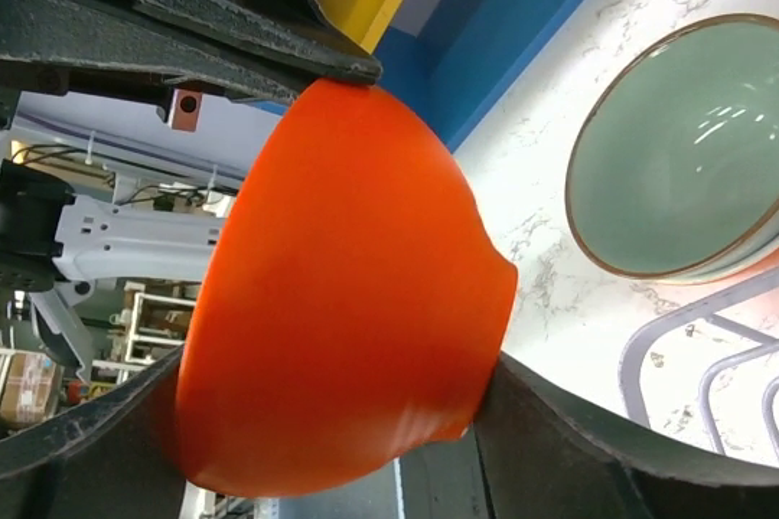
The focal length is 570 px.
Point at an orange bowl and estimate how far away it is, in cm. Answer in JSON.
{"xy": [354, 306], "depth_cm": 10.2}
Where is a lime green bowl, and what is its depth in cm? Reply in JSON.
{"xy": [687, 169], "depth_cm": 28.5}
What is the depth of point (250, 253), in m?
0.099
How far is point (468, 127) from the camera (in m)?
0.548
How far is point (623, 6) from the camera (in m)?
0.398
